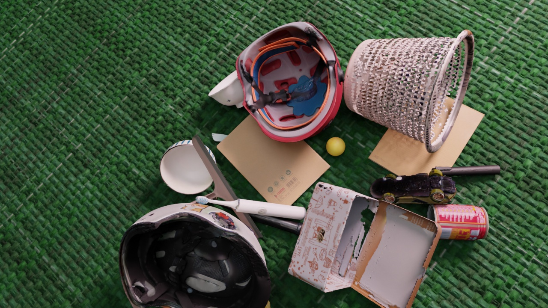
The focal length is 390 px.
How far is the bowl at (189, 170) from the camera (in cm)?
83.7
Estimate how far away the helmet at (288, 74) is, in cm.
79.6
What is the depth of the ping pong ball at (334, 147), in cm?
83.0
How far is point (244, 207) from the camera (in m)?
0.763
